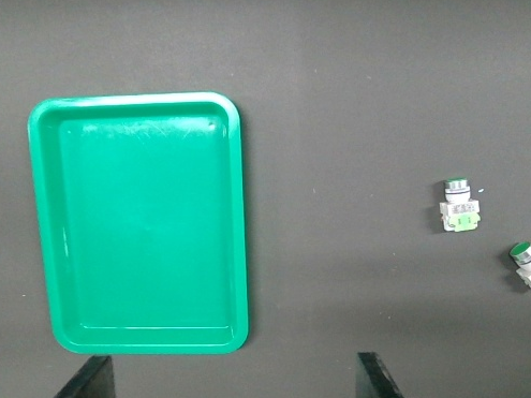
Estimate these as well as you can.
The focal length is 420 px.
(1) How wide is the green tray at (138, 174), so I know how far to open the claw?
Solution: about 26.5 centimeters
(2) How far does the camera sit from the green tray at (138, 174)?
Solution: about 53.9 centimeters
